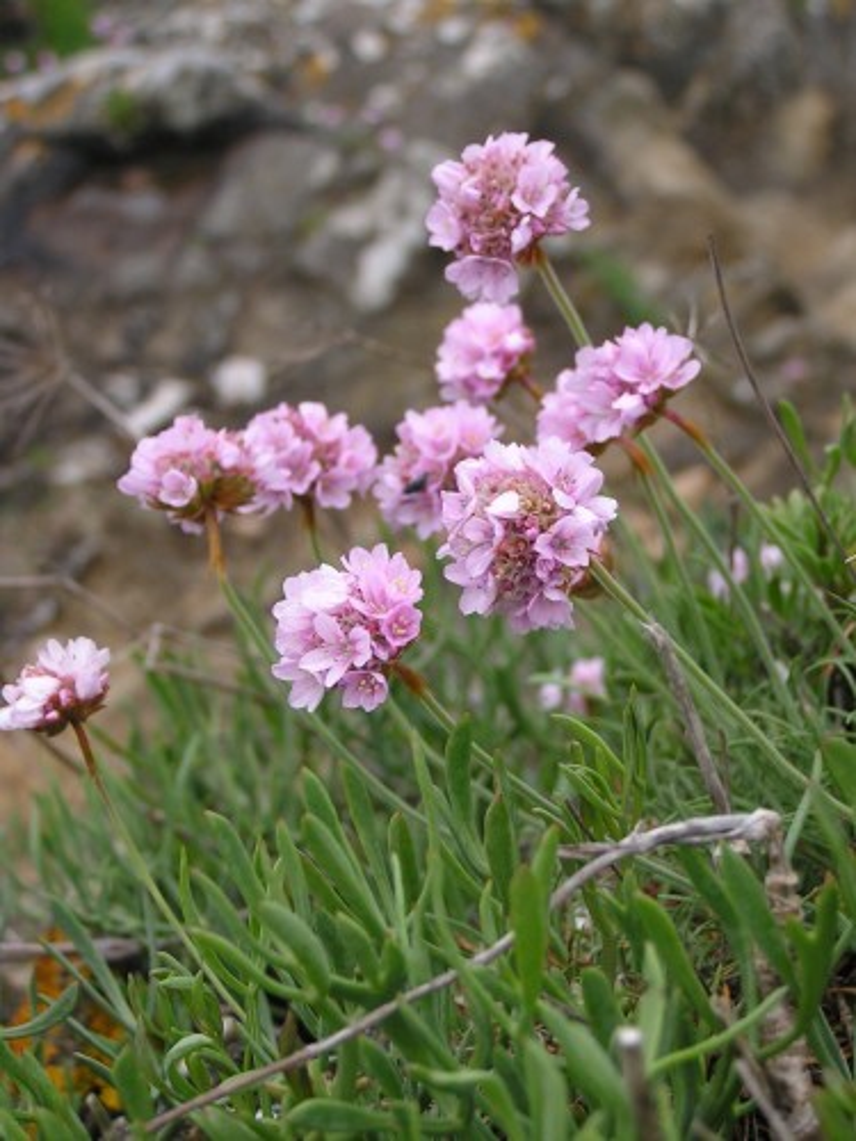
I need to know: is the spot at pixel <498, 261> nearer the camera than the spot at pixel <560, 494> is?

nope

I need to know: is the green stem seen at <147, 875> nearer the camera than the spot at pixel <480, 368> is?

yep

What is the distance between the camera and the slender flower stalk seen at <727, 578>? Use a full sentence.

The camera is separated from the slender flower stalk seen at <727, 578> by 30cm.

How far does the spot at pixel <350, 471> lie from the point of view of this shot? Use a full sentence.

From the lens, the spot at pixel <350, 471> is about 31cm away.

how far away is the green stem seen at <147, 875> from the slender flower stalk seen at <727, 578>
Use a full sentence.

Going straight from the slender flower stalk seen at <727, 578> to the green stem seen at <147, 875> covers 9cm.

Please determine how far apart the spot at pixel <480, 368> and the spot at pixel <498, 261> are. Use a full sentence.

Measured point to point, the spot at pixel <480, 368> and the spot at pixel <498, 261> are 3cm apart.

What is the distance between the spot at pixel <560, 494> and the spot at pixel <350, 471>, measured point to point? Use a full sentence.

In the real scene, the spot at pixel <560, 494> and the spot at pixel <350, 471> are separated by 7cm, point to point.

